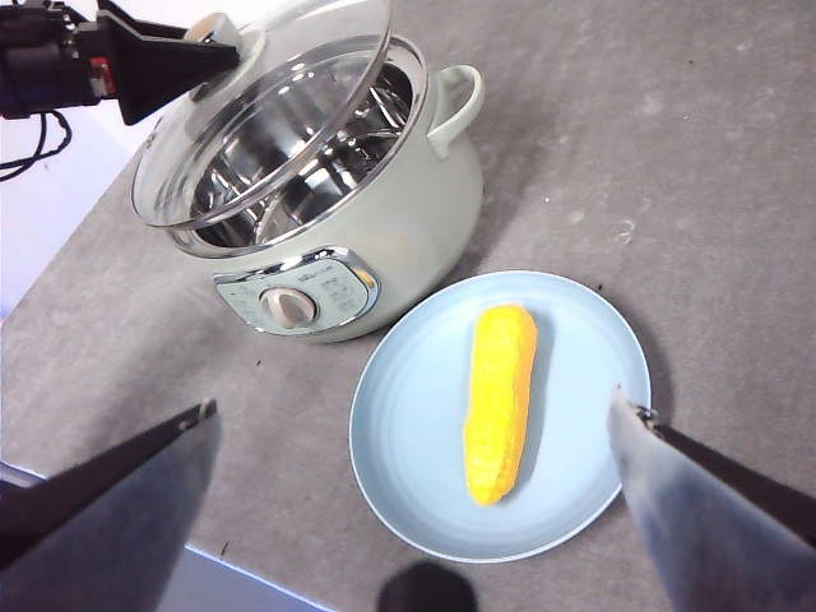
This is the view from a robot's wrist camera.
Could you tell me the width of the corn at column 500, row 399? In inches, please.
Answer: 1.4in.
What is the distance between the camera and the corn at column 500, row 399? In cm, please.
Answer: 35.0cm.
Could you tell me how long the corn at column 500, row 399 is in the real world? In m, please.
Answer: 0.129m.
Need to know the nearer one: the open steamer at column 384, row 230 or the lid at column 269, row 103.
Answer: The open steamer.
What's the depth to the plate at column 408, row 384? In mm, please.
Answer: 421mm.
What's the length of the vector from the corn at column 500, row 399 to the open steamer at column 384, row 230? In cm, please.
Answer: 13.7cm.
